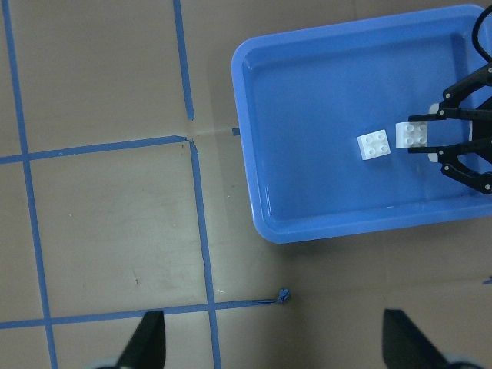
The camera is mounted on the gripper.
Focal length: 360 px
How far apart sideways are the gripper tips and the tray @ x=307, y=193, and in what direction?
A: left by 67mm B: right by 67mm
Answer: B
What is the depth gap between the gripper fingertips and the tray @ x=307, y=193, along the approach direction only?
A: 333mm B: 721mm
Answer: A
